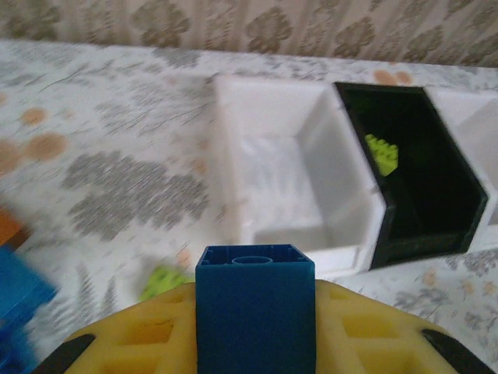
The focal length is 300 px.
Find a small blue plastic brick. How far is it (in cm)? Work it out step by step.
Position in the image: (254, 290)
Opposite edges: (196, 310), (314, 309)
Size in pixels = sqrt((314 - 196)**2 + (310 - 309)**2) = 118 px
True size ~ 2.9 cm
Distance from the camera = focal length * true size / size in pixels = 300 * 2.9 / 118 = 7.4 cm
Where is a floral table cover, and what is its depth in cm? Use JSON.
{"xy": [107, 169], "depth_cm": 28.4}
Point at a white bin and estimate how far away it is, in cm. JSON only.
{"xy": [299, 185], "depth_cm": 32.9}
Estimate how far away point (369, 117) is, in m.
0.356
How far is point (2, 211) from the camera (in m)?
0.230
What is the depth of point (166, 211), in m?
0.280
